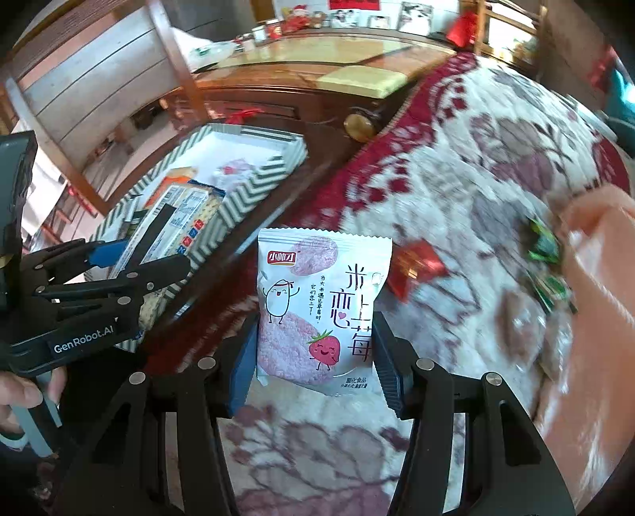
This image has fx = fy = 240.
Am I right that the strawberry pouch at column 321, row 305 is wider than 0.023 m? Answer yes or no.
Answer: yes
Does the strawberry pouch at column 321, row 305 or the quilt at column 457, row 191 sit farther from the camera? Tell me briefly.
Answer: The quilt.
